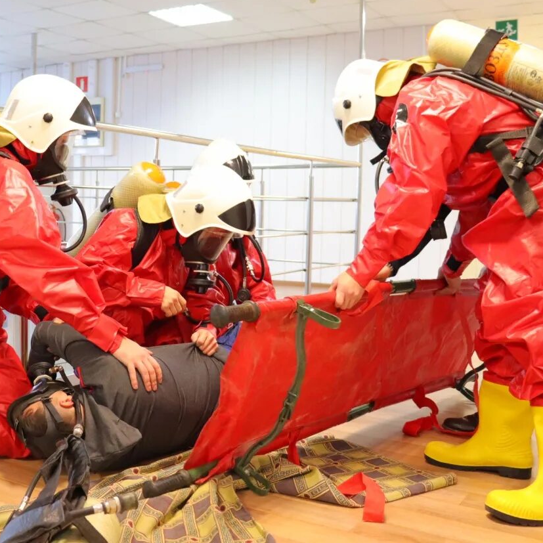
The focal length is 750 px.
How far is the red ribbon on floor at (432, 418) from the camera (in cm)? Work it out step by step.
Edge pixels: (416, 389), (470, 434)
True span ≈ 23.9 cm
Apparent span = sqrt((470 - 416)^2 + (434 - 389)^2) = 70 px
Depth = focal length * true span / apparent span = 750 * 23.9 / 70 = 256.1 cm
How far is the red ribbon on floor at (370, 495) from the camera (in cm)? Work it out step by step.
Edge pixels: (349, 477), (385, 521)
True span ≈ 14.2 cm
Apparent span = sqrt((385 - 349)^2 + (521 - 477)^2) = 57 px
Depth = focal length * true span / apparent span = 750 * 14.2 / 57 = 186.8 cm
